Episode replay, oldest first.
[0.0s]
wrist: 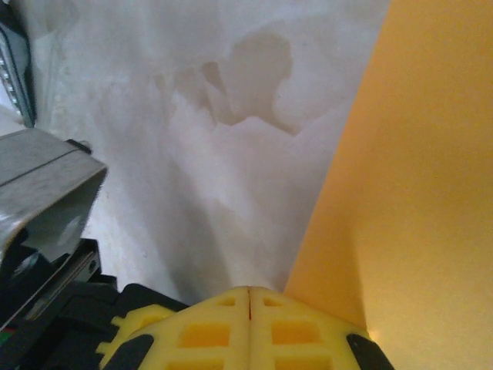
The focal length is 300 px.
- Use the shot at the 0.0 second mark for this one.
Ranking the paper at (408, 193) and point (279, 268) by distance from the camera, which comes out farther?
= point (279, 268)
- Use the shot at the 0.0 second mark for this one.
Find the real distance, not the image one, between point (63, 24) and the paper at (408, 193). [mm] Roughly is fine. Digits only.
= 249
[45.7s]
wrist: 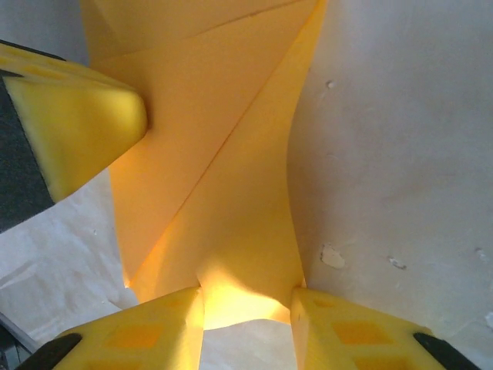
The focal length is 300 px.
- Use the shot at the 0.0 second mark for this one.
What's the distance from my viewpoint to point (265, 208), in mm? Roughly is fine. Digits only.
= 97
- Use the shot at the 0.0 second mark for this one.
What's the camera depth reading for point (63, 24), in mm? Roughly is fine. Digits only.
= 211
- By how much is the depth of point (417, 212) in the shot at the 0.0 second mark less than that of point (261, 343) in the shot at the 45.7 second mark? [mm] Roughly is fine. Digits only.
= 45
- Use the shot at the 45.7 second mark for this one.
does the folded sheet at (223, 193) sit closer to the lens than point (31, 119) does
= No.
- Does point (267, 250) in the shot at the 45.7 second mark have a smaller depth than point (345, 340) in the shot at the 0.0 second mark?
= No.
